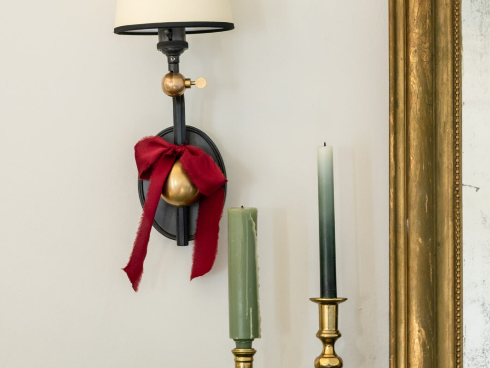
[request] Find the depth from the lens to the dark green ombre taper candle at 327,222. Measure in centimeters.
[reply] 149.0 centimeters.
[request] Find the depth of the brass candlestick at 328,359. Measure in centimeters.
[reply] 149.0 centimeters.
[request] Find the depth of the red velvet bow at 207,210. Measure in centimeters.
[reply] 161.6 centimeters.
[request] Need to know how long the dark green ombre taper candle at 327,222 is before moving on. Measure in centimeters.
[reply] 16.5 centimeters.
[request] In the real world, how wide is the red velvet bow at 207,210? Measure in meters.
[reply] 0.090 meters.
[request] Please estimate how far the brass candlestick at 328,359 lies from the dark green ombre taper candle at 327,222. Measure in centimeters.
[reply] 14.7 centimeters.
